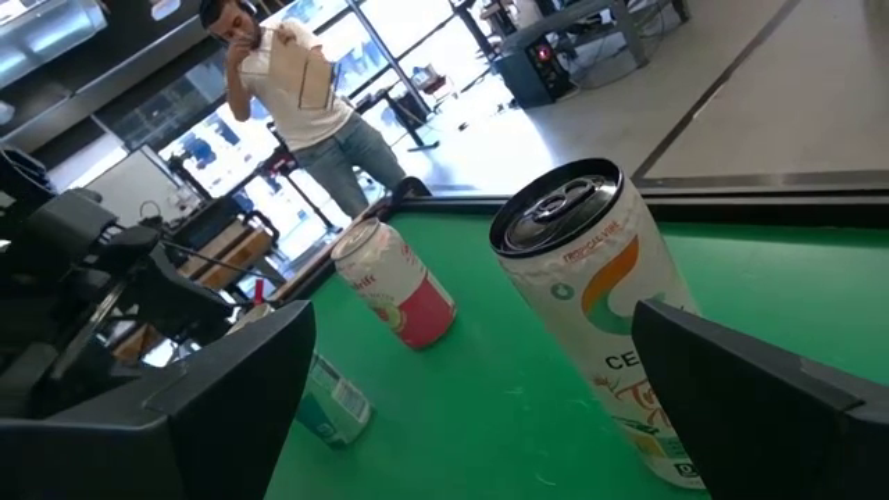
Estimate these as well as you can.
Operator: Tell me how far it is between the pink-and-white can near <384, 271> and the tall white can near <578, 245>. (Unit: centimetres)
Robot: 26.0 centimetres
